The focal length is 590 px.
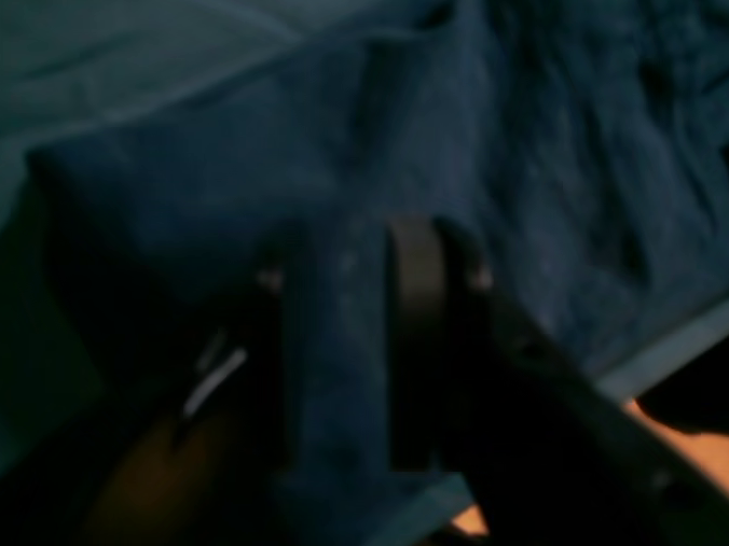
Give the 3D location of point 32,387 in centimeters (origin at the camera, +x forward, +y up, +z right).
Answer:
(15.8, -3.1, -9.1)

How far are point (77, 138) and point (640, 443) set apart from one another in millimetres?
149

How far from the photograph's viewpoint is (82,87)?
0.567ft

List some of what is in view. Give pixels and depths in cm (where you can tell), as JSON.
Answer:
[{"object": "T-shirt", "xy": [530, 134]}, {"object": "tabletop", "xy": [700, 334], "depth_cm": 22.2}]

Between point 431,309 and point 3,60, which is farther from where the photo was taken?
point 3,60

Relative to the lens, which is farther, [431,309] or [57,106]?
[57,106]

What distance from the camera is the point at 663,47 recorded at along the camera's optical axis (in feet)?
0.678

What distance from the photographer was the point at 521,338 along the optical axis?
8.4 centimetres

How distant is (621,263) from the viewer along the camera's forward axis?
0.637ft

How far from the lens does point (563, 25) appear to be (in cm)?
19.7

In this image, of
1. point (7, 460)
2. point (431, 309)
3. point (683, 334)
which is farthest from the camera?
point (683, 334)

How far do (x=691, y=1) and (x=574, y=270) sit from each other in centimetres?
10.9

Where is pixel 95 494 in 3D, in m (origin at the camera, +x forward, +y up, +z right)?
(0.058, -0.023, -0.027)

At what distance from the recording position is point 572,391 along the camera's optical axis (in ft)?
0.240

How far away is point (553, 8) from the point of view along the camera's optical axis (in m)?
0.197

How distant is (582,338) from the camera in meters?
0.187

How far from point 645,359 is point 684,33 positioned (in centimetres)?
11.5

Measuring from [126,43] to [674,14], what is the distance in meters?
0.181
